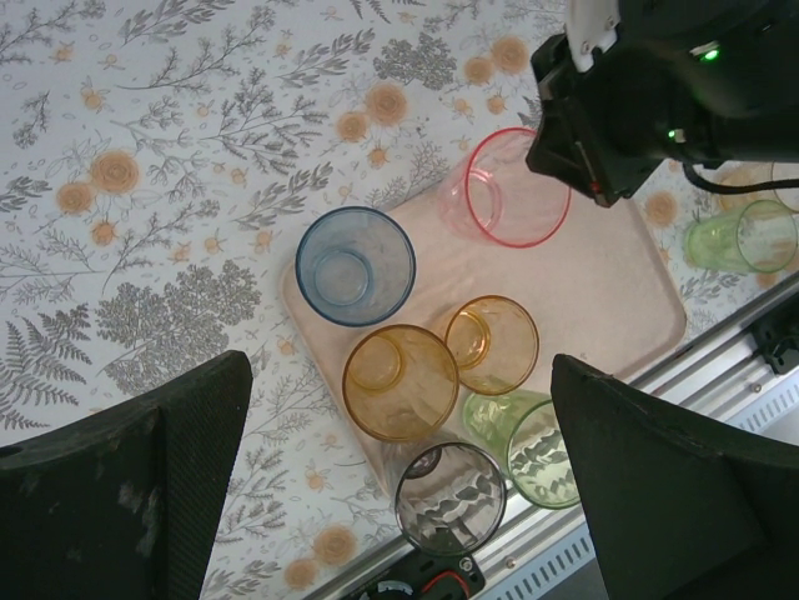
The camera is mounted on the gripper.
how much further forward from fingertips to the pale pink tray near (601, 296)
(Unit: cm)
26.4 centimetres
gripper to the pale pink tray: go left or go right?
right
